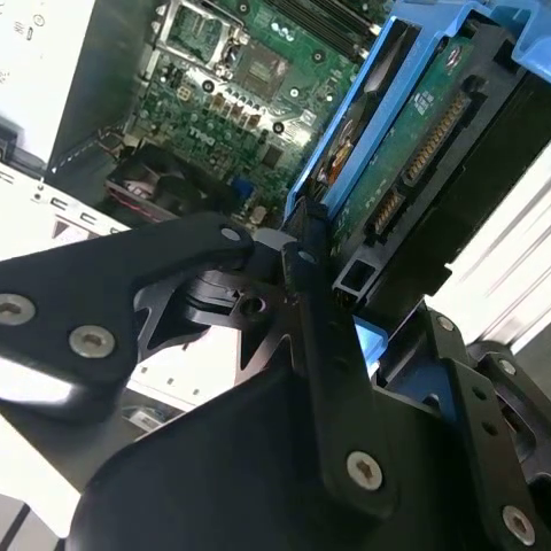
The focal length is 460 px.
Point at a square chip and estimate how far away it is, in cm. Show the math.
Position in the image: (261, 71)
Opposite edges: (240, 60), (282, 82)
Size in the image = sqrt((282 - 240)^2 + (82 - 60)^2) = 47 px
Real size: about 4.1 cm
Distance from the camera = focal length * real size / size in the image = 460 * 4.1 / 47 = 40.1 cm
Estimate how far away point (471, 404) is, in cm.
8.9
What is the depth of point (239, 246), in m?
0.110
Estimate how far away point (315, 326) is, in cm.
8.8
